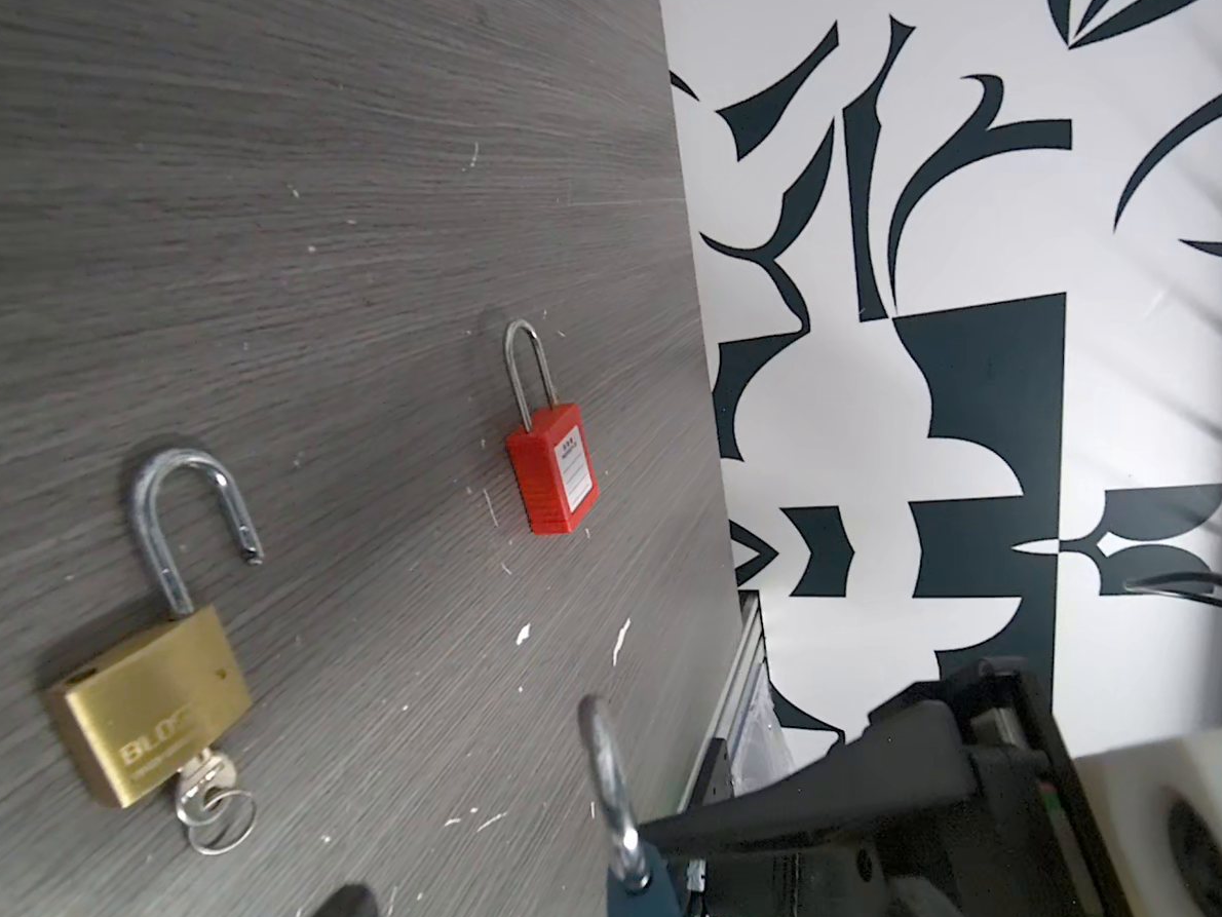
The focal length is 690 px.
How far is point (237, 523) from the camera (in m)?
0.176
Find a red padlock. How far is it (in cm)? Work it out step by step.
Pixel: (549, 446)
Edges: (517, 319), (568, 533)
Size in pixels = sqrt((568 - 517)^2 + (533 - 319)^2) = 220 px
Real size: about 9.5 cm
Distance = focal length * real size / size in pixels = 690 * 9.5 / 220 = 29.8 cm
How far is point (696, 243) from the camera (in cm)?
65.2
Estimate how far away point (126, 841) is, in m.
0.151
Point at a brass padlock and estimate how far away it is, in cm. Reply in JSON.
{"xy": [145, 707], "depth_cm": 14.6}
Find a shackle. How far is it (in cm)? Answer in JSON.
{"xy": [173, 459], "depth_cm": 15.8}
